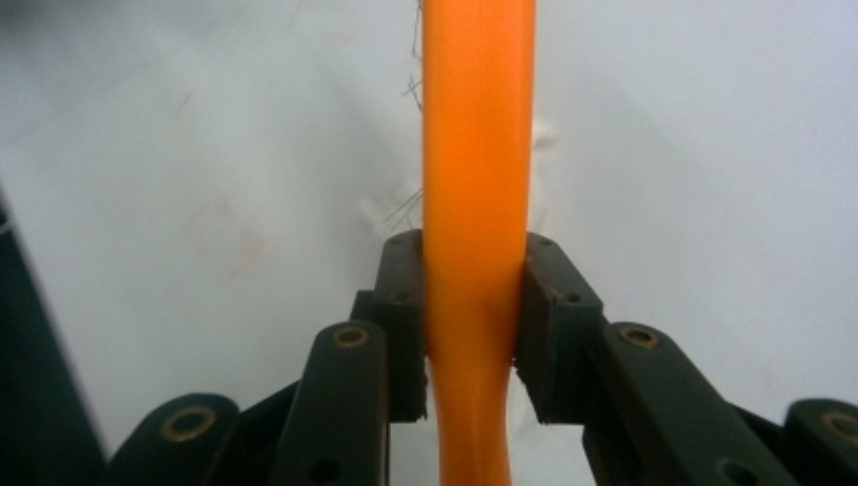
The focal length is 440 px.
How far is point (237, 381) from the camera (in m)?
0.221
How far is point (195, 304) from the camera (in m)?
0.233
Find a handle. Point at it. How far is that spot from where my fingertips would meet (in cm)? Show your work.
Where the fingertips would meet: pixel (463, 268), depth: about 11.2 cm
Handle: pixel (476, 203), depth: about 8.6 cm
Forward = object depth - fingertip depth = 8.6 - 11.2 = -2.6 cm
Right of the fingertips: about 0.1 cm
Down from the fingertips: about -1.4 cm
Straight-line distance = sqrt(forward^2 + right^2 + down^2) = sqrt((-2.6)^2 + 0.1^2 + (-1.4)^2) = 3.0 cm
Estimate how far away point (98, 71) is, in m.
0.277
